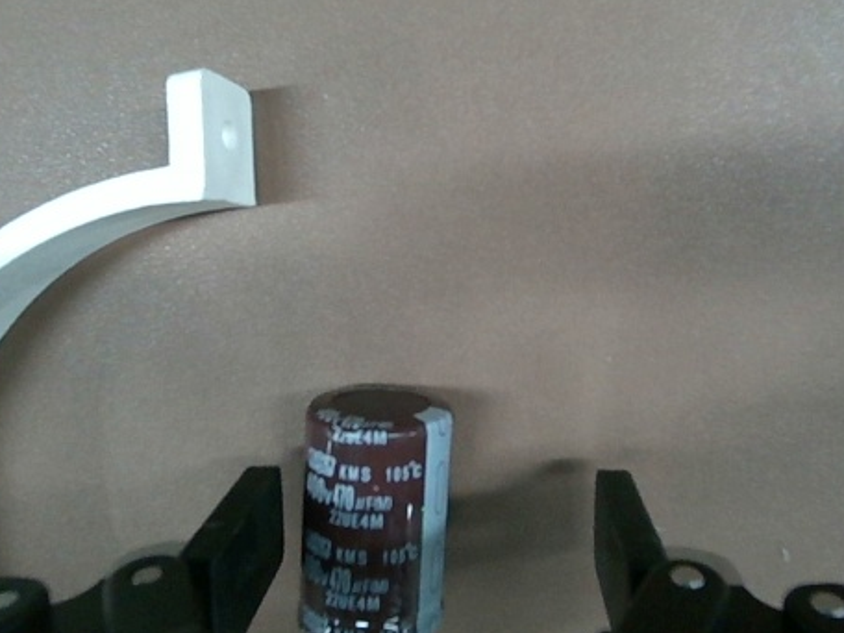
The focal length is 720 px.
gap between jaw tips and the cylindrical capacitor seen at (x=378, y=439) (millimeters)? ~40 mm
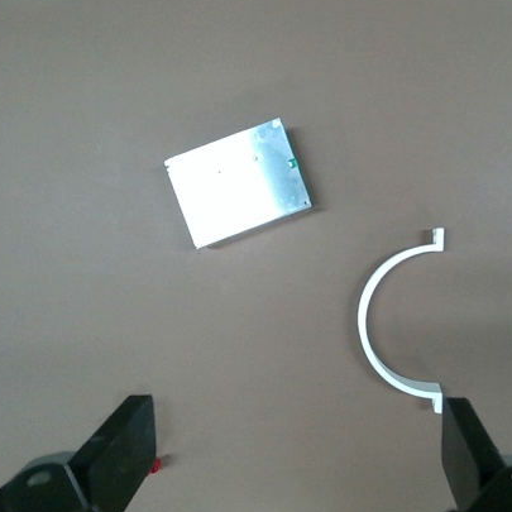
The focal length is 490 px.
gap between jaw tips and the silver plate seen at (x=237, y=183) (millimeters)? ~377 mm
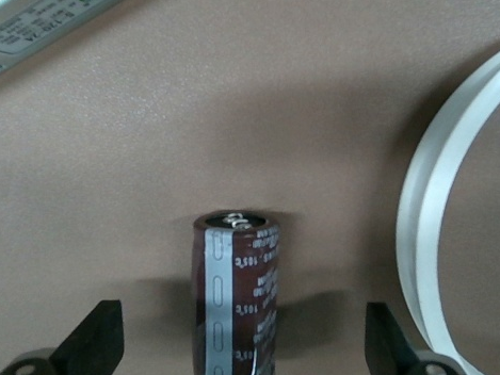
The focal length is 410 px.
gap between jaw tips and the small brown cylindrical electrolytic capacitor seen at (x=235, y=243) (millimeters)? ~50 mm
